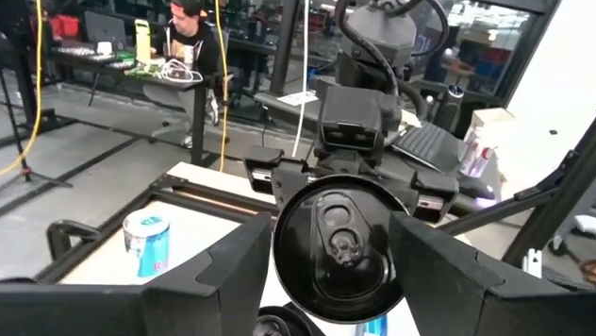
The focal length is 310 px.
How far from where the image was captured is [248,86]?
3248mm

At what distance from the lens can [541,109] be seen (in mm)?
2562

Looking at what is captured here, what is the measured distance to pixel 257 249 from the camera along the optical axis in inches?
3.24

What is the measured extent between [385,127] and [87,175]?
2.40 meters

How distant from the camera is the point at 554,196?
1.600 feet

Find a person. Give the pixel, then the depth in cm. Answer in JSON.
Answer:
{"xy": [190, 36], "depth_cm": 213.2}

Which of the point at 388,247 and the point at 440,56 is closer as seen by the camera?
the point at 388,247

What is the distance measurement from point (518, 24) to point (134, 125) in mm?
3733

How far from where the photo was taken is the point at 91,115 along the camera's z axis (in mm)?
2933

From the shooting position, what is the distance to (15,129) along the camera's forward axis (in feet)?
6.19

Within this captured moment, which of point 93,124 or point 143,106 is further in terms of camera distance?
point 143,106

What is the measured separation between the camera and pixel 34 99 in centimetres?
220.0

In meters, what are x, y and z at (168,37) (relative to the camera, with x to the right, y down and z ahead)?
(-0.892, -0.899, 2.104)

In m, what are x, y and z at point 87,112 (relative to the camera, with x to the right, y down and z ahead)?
(-2.041, -0.535, 2.953)

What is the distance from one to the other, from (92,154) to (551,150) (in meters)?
3.70

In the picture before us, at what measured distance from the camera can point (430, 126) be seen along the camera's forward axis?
1.21 m

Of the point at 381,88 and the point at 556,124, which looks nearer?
the point at 381,88

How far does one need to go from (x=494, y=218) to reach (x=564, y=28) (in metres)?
2.93
